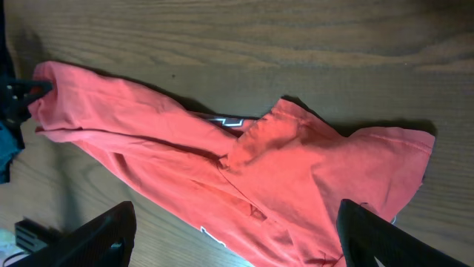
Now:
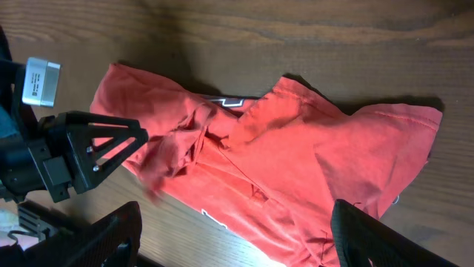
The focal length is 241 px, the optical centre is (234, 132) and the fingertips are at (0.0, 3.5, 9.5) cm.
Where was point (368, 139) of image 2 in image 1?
[364, 162]
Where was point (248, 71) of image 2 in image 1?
[247, 92]
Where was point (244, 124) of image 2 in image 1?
[243, 144]
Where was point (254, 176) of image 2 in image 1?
[252, 196]
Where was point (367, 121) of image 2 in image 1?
[363, 144]
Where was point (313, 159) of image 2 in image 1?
[311, 180]
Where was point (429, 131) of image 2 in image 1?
[422, 155]
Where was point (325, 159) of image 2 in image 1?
[322, 180]
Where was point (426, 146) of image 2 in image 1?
[421, 169]
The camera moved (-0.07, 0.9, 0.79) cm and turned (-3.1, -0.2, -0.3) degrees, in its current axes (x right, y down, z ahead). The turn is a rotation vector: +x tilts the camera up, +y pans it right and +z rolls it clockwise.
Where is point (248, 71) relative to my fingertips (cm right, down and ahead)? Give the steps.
In image 1: (247, 92)
Lens distortion: small
Corrected for the turn = (247, 92) rotated by (3.1, 0.2, 0.3) degrees = (248, 79)
Disparity in y = 79 - 71 = 8 px, too small to triangulate
Depth ≈ 30.6 cm
Right of the camera = (x - centre x) * depth / focal length = (248 - 234) * 30.6 / 241 = 1.8 cm
Down from the camera = (y - centre y) * depth / focal length = (71 - 132) * 30.6 / 241 = -7.7 cm
From the fingertips = (right, down, depth) - fingertips = (1.8, -7.7, 30.6) - (0.0, 3.5, 9.5) = (1.8, -11.2, 21.1) cm
Would the fingertips close on that exact spot? no
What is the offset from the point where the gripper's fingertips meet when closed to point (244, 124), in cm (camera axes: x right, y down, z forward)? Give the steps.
In image 1: (243, 144)
Lens distortion: small
Corrected for the turn = (243, 144) rotated by (3.1, 0.2, 0.3) degrees = (244, 131)
Disparity in y = 131 - 124 = 7 px, too small to triangulate
Depth ≈ 29.4 cm
Right of the camera = (x - centre x) * depth / focal length = (244 - 234) * 29.4 / 241 = 1.2 cm
Down from the camera = (y - centre y) * depth / focal length = (124 - 132) * 29.4 / 241 = -1.0 cm
From the fingertips = (right, down, depth) - fingertips = (1.2, -1.0, 29.4) - (0.0, 3.5, 9.5) = (1.2, -4.5, 19.9) cm
Would the fingertips close on that exact spot? no
